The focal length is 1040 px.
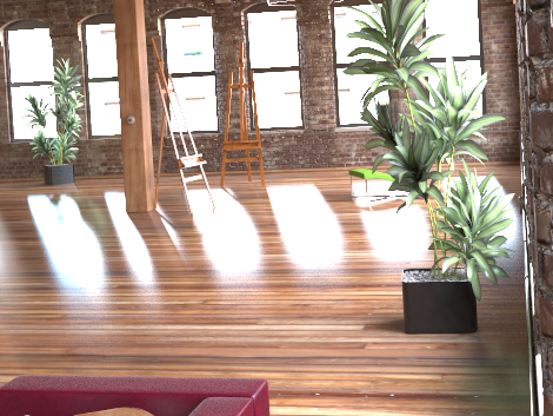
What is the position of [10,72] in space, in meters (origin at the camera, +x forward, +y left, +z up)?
(18.43, 4.77, 2.41)

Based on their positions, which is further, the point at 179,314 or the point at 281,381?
the point at 179,314

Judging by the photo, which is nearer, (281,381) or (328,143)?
(281,381)

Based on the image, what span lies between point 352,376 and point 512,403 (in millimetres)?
887

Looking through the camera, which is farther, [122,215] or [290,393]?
[122,215]

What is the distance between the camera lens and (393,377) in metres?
5.37

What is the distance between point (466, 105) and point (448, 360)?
1.41m

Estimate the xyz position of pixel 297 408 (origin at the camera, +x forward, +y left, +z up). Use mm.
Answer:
(4960, -95, -926)

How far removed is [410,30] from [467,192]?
108 centimetres

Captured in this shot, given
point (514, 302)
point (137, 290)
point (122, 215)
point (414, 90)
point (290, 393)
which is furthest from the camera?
point (122, 215)

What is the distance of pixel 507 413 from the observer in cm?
474

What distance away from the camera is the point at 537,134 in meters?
1.71

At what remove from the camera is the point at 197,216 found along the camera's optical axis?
39.9 ft

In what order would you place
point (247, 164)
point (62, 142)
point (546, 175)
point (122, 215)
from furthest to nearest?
point (62, 142), point (247, 164), point (122, 215), point (546, 175)

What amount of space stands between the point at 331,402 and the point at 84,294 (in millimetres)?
3391

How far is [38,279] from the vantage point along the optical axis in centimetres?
864

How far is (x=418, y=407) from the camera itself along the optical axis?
192 inches

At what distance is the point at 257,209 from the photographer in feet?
41.1

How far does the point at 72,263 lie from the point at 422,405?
513cm

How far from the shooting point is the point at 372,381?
17.5 ft

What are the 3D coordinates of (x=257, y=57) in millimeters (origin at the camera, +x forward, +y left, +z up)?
(17391, 326, 2533)

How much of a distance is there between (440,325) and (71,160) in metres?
12.9

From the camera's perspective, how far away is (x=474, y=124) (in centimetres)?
585
